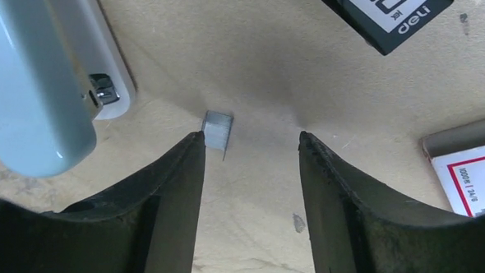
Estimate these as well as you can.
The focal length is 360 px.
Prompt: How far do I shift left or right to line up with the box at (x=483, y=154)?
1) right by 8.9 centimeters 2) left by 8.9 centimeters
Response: 1)

